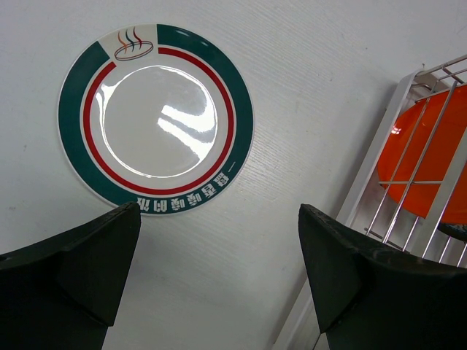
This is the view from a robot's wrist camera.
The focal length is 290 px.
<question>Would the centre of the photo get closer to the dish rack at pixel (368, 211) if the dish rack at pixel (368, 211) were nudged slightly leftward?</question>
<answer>yes</answer>
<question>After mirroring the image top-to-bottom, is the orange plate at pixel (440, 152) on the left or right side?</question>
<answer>right</answer>
